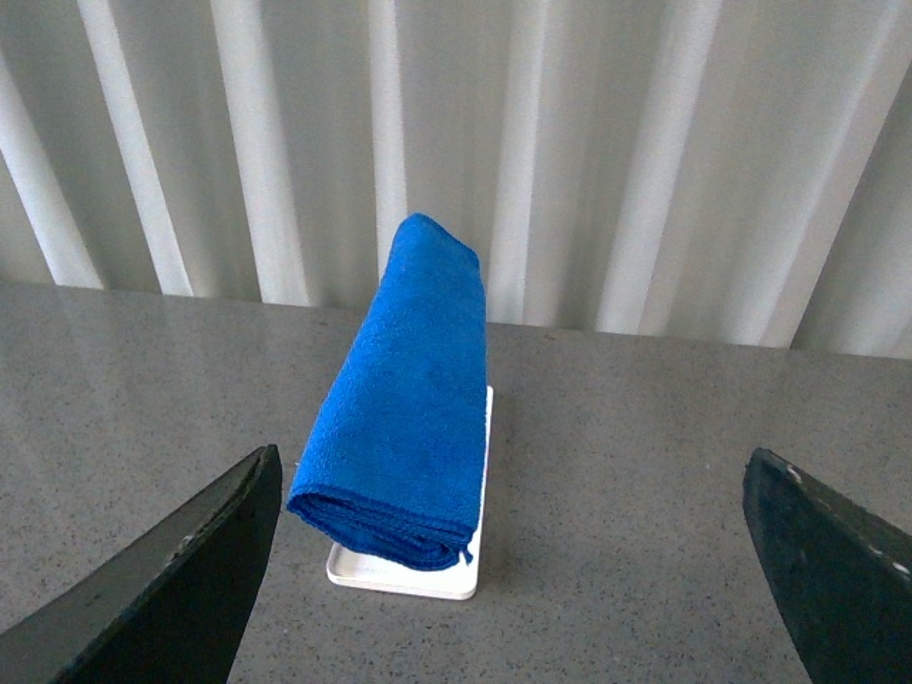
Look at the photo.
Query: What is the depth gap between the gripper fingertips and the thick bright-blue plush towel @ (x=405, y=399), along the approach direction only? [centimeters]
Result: Still 20.1 cm.
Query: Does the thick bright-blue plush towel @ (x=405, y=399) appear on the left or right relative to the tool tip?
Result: The thick bright-blue plush towel @ (x=405, y=399)? left.
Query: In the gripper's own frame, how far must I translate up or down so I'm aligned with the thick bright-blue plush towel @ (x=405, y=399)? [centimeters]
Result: You'd move 12.5 cm down.
